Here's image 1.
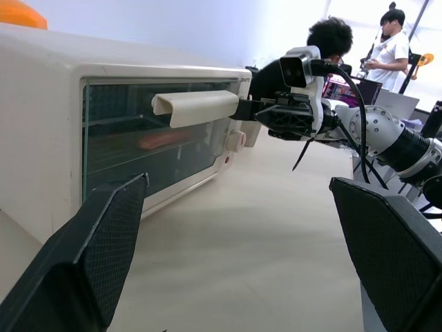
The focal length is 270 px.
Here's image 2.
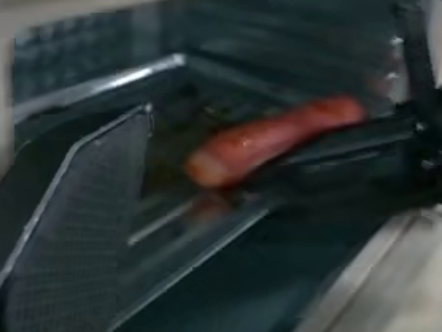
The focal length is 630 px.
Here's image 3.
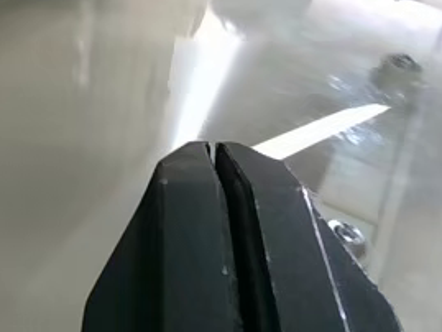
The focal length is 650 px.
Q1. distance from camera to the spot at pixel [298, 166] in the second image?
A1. About 24.9 cm.

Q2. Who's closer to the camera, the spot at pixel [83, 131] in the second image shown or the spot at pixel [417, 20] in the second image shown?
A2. The spot at pixel [83, 131] in the second image shown.

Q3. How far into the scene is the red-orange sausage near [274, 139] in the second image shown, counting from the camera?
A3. About 26.0 cm.

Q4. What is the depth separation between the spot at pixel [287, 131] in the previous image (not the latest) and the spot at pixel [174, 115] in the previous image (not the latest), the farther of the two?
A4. About 11.6 cm.

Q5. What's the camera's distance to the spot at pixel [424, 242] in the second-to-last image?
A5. About 33.2 cm.

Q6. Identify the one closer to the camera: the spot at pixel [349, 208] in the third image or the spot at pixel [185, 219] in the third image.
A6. The spot at pixel [185, 219] in the third image.

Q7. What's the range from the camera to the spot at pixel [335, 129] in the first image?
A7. About 37.8 cm.

